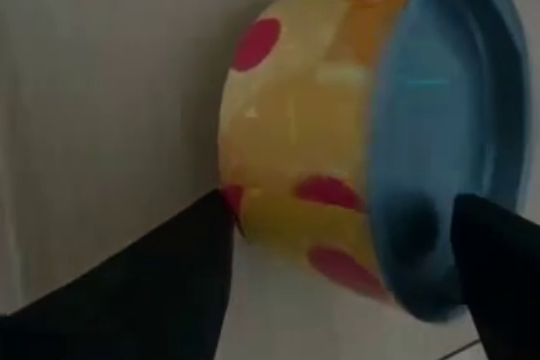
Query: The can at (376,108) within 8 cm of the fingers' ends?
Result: Yes
